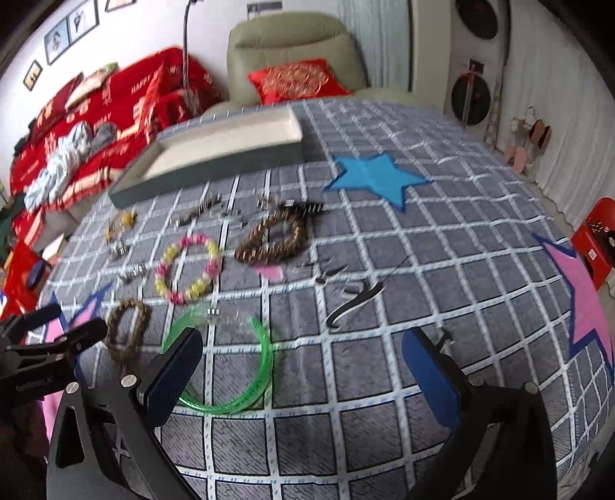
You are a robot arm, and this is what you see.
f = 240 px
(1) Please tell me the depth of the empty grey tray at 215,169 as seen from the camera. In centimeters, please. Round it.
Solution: 26 centimeters
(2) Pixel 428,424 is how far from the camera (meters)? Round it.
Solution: 0.10 meters
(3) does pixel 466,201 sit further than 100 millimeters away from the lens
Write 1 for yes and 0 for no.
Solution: 1
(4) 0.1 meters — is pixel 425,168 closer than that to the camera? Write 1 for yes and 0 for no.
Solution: 0
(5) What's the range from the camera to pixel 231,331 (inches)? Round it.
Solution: 6 inches
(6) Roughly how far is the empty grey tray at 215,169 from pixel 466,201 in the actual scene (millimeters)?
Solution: 301 millimeters
